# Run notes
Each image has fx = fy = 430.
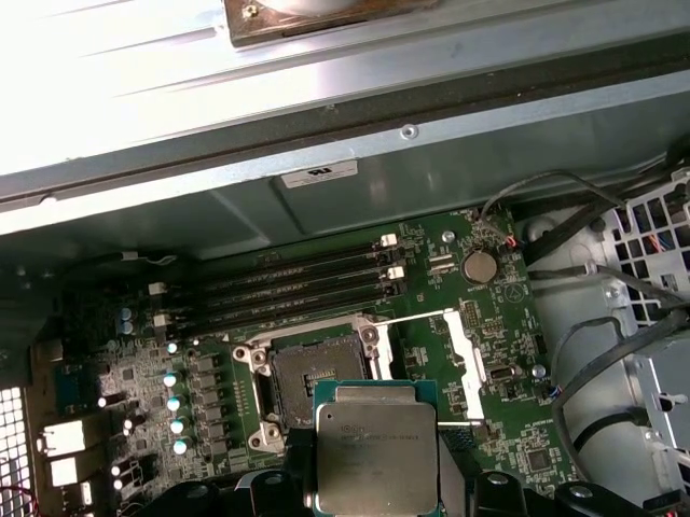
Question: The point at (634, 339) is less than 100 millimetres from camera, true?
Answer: no

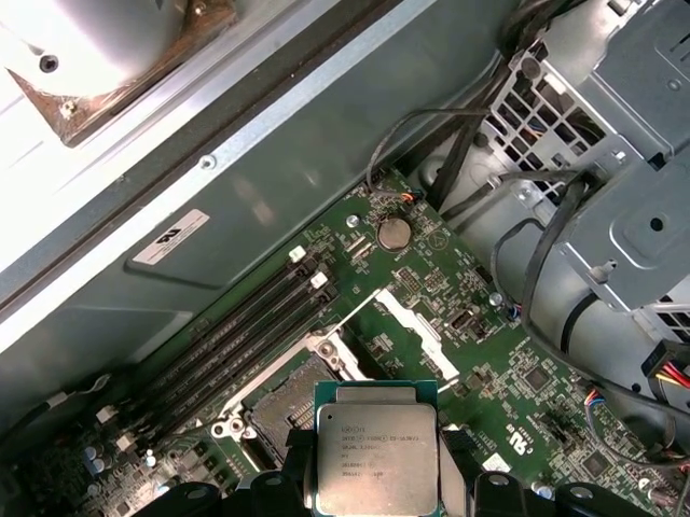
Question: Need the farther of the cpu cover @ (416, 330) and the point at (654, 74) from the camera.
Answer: the cpu cover @ (416, 330)

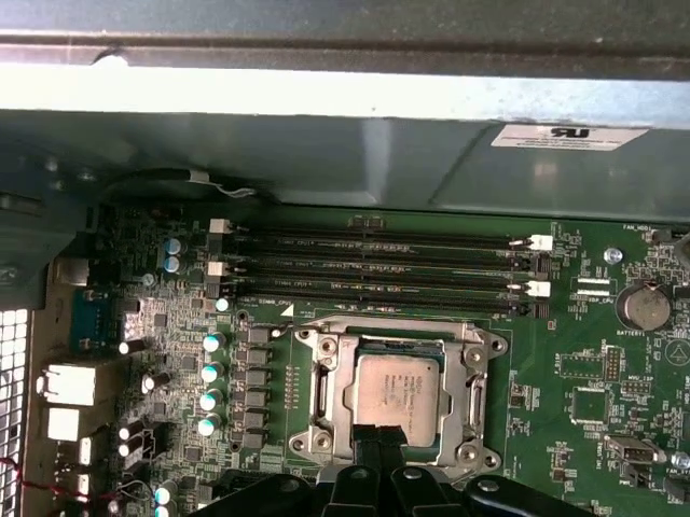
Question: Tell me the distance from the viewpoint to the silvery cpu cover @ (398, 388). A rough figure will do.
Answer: 200 millimetres

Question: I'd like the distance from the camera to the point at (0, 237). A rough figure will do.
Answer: 141 millimetres

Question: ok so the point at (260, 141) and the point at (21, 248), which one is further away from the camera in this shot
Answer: the point at (21, 248)

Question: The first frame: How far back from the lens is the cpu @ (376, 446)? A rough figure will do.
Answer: 145 millimetres

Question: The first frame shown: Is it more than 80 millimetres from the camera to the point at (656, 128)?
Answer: yes

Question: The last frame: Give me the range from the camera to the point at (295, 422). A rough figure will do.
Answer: 212 millimetres

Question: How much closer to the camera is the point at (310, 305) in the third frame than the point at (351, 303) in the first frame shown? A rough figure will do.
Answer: 60 millimetres

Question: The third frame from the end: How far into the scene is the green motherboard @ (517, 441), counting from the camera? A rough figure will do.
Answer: 259 millimetres

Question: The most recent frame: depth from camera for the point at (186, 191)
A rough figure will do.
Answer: 202 millimetres

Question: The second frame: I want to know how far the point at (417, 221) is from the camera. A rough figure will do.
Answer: 270 millimetres

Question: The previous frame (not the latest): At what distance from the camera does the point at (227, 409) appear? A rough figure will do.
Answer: 258 millimetres

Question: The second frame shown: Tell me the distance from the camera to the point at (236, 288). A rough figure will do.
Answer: 269 millimetres

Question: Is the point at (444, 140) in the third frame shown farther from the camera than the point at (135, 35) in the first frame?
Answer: no

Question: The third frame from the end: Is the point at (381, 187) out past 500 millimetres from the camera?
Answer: no

